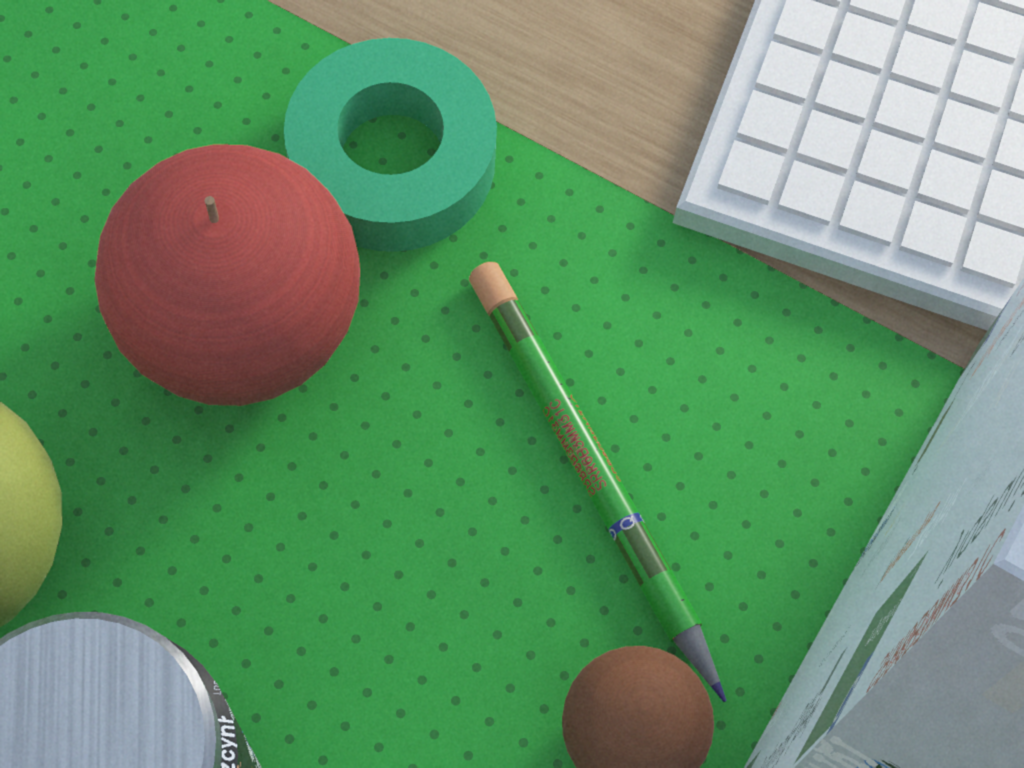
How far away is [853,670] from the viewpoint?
305 millimetres

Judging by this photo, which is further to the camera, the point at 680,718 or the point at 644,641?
the point at 644,641

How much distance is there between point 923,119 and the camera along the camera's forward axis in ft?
1.787

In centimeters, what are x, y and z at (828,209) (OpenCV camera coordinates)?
(9.4, -5.2, 53.2)

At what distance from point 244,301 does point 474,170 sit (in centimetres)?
9.7

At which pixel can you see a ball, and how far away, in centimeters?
(637, 712), 44.9 centimeters

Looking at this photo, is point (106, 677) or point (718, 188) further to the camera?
point (718, 188)

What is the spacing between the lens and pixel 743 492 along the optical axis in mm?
515

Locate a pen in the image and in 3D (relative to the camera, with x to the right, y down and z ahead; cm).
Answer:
(594, 470), at (2.3, 2.5, 50.6)

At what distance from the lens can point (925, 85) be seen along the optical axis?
0.551 metres

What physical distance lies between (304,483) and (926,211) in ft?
0.660

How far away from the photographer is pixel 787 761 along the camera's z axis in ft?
1.104

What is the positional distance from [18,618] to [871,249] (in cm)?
26.8

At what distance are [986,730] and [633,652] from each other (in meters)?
0.223

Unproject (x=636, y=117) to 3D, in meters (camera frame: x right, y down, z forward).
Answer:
(0.039, -0.084, 0.561)

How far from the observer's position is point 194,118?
0.556 metres

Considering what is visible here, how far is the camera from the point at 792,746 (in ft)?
1.136

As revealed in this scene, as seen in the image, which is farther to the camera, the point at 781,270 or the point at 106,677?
the point at 781,270

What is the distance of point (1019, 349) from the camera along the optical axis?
0.349 meters
